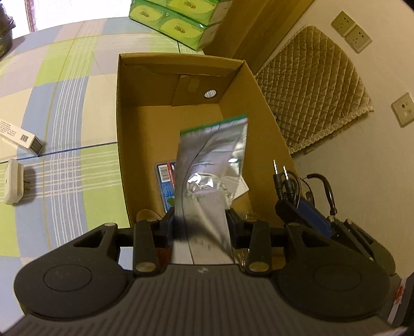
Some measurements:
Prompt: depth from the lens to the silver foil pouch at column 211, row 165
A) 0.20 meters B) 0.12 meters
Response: B)

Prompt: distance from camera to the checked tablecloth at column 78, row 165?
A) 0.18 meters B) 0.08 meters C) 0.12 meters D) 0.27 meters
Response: D)

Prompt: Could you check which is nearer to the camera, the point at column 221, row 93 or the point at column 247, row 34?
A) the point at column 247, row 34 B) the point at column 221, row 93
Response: B)

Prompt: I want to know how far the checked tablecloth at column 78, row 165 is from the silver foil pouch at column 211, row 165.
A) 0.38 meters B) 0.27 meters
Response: B)

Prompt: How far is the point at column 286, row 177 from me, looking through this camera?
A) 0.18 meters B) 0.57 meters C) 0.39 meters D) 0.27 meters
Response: A)

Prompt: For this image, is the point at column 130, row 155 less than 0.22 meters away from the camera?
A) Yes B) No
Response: B)

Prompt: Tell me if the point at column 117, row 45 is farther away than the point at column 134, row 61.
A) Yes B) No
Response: A)

